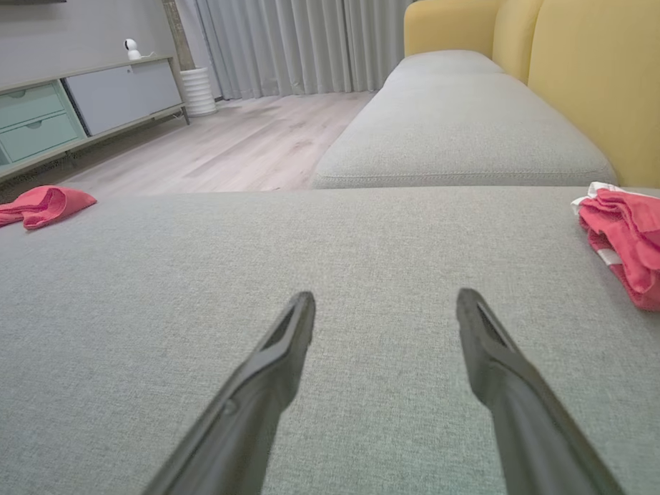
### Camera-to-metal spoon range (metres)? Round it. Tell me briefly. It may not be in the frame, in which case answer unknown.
unknown

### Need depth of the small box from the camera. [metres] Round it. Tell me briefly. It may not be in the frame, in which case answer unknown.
unknown

